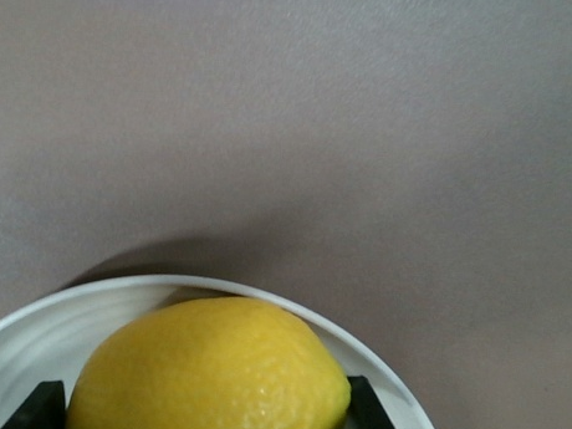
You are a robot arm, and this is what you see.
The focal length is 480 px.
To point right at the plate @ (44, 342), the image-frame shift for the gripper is up.
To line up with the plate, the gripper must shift left.
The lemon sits 0.049 metres from the gripper's fingertips.
